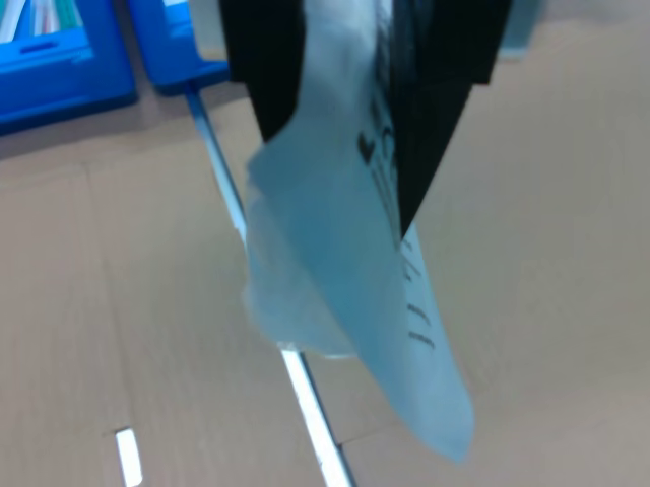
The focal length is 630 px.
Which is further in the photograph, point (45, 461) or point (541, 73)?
point (541, 73)

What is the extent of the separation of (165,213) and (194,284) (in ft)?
0.174

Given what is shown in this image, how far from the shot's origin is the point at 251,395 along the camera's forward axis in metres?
0.302

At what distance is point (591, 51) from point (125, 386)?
1.239ft

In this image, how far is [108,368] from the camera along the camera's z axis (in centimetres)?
30.9

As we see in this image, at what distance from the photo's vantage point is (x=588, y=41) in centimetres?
45.4

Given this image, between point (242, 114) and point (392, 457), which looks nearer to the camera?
point (392, 457)

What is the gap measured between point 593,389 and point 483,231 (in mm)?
101

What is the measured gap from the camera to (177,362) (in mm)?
311

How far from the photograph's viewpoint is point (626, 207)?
0.367 m

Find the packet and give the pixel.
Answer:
(341, 295)

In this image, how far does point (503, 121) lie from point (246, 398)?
9.49 inches

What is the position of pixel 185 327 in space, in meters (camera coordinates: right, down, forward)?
(-0.073, 0.044, 0.323)

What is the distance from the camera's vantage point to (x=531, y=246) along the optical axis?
351 millimetres

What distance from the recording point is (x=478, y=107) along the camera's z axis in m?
0.415

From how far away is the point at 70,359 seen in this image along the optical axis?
0.312 m

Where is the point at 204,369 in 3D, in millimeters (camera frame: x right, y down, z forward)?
(-61, 63, 309)

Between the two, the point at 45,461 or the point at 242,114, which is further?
the point at 242,114
